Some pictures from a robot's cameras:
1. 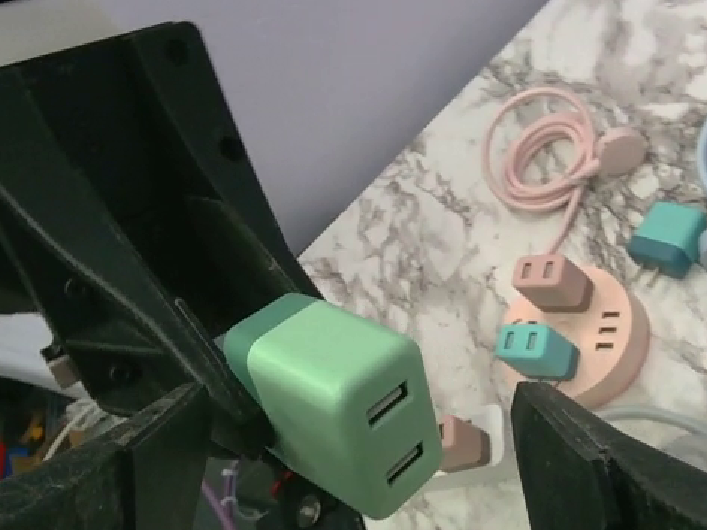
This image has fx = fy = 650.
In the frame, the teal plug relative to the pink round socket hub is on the left.
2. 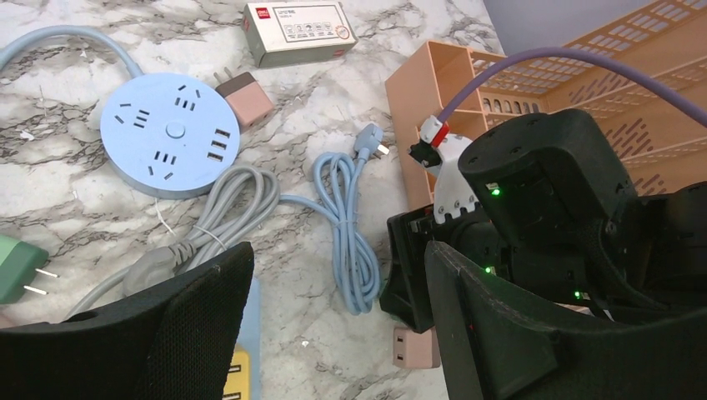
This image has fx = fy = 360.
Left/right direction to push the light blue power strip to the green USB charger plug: left.
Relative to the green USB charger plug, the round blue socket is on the right in the image.
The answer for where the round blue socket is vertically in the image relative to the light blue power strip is up.
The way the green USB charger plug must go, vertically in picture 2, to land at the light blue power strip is down.
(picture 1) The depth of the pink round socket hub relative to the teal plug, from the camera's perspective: farther.
